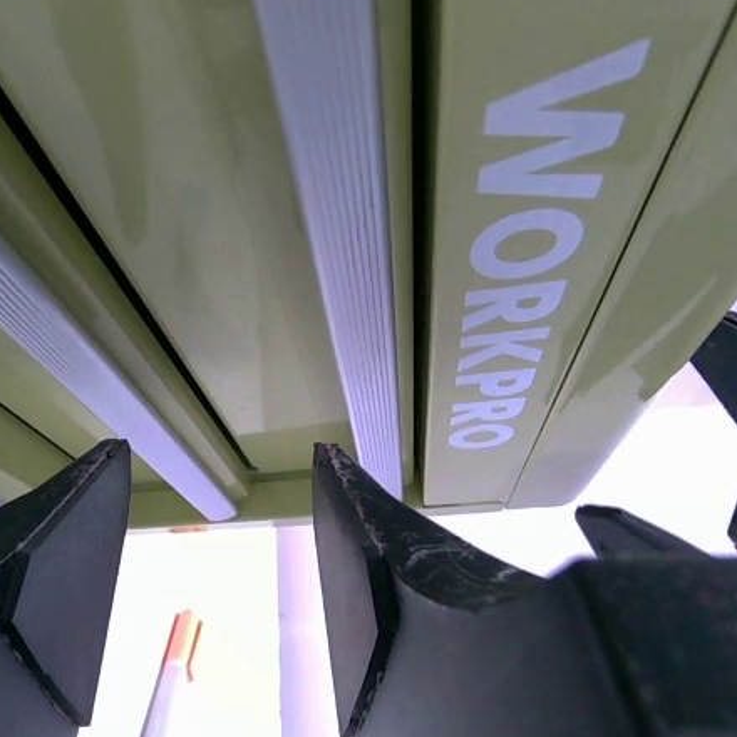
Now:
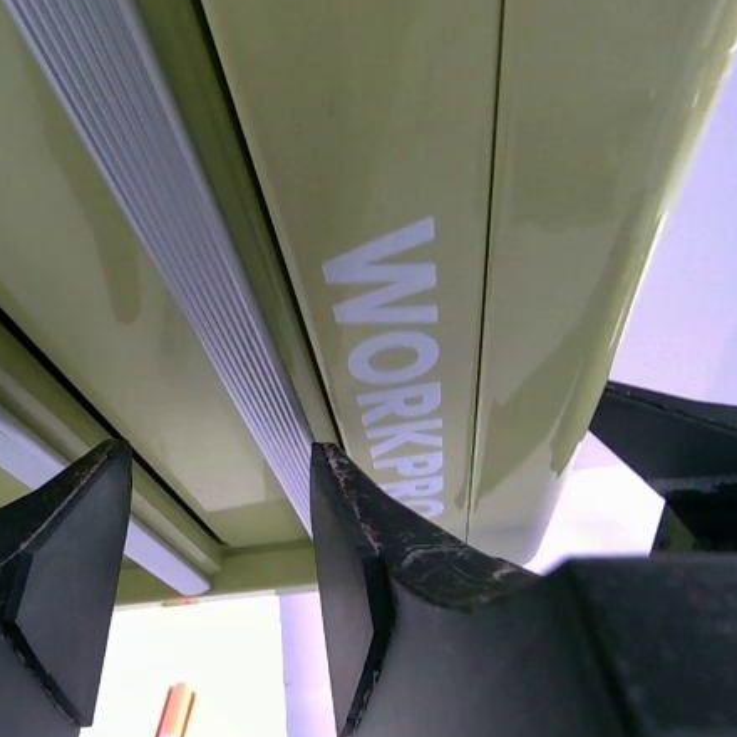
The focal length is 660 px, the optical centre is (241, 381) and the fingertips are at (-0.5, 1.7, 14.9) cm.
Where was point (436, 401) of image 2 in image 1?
[553, 304]
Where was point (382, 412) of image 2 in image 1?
[488, 316]
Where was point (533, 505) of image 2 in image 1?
[604, 436]
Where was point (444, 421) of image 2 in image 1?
[552, 331]
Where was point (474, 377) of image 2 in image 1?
[605, 277]
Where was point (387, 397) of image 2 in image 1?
[500, 297]
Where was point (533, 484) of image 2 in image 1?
[611, 415]
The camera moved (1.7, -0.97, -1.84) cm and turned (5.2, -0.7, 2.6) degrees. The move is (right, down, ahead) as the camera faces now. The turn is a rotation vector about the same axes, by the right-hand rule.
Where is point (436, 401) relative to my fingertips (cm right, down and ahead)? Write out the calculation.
In image 1: (553, 304)
Lens distortion: small
With the camera's turn undone = (553, 304) rotated by (-5.2, 0.7, -2.6) degrees = (558, 350)
Shift in x = 558 - 436 = 122 px
Pixels from centre = 558 - 241 = 317 px
Depth = (focal length * move right - pixels from centre * move ahead) / shift = (660 * 1.7 - 317 * (-1.84)) / 122 = (1122 - (-583.28)) / 122 = 1705.28 / 122 = 14.0 cm
Right of the camera = (x - centre x) * depth / focal length = (436 - 241) * 14.0 / 660 = 4.1 cm
Down from the camera = (y - centre y) * depth / focal length = (401 - 381) * 14.0 / 660 = 0.4 cm
From the fingertips = (right, down, depth) - fingertips = (4.1, 0.4, 14.0) - (-0.5, 1.7, 14.9) = (4.6, -1.3, -0.9) cm
Between the fingers? maybe
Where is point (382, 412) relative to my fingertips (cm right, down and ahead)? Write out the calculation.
In image 1: (488, 316)
Lens distortion: small
With the camera's turn undone = (488, 316) rotated by (-5.2, 0.7, -2.6) degrees = (494, 365)
Shift in x = 494 - 382 = 112 px
Pixels from centre = 494 - 241 = 253 px
Depth = (focal length * move right - pixels from centre * move ahead) / shift = (660 * 1.7 - 253 * (-1.84)) / 112 = (1122 - (-465.52)) / 112 = 1587.52 / 112 = 14.2 cm
Right of the camera = (x - centre x) * depth / focal length = (382 - 241) * 14.2 / 660 = 3.0 cm
Down from the camera = (y - centre y) * depth / focal length = (412 - 381) * 14.2 / 660 = 0.7 cm
From the fingertips = (right, down, depth) - fingertips = (3.0, 0.7, 14.2) - (-0.5, 1.7, 14.9) = (3.5, -1.0, -0.7) cm
Between the fingers? maybe
